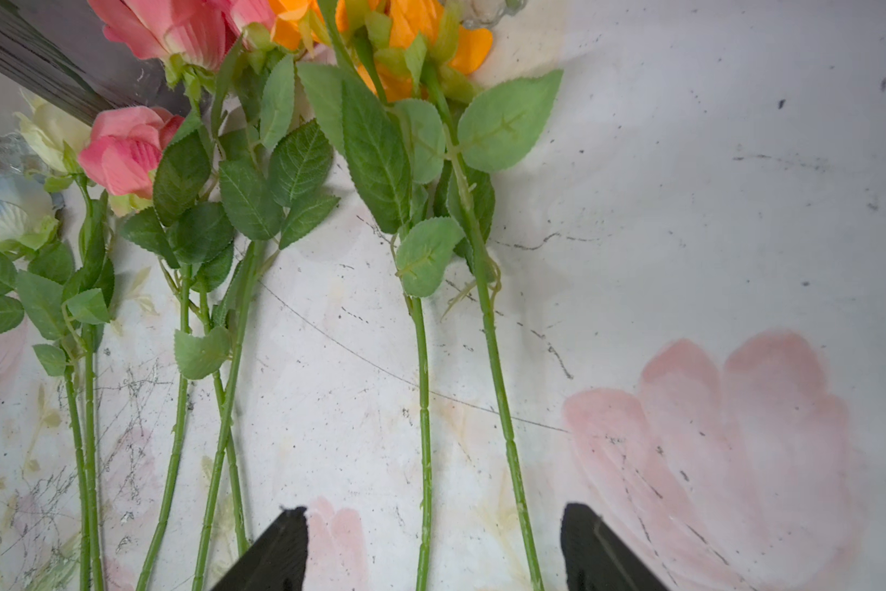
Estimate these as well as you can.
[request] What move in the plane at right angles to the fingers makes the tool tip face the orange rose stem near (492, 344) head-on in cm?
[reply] You'd go 2.7 cm to the right and 0.3 cm up.
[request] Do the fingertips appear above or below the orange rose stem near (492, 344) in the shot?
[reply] In the shot, the fingertips are below the orange rose stem near (492, 344).
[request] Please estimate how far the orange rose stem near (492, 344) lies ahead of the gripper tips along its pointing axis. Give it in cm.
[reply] Close to 8.2 cm.
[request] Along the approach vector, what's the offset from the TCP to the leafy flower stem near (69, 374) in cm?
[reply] The leafy flower stem near (69, 374): 20.3 cm.
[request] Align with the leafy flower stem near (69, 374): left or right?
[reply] The answer is left.
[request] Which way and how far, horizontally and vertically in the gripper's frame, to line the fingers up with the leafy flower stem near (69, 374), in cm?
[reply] To line the gripper up with the leafy flower stem near (69, 374) in its own frame, it should move 32.4 cm to the left and 9.8 cm down.
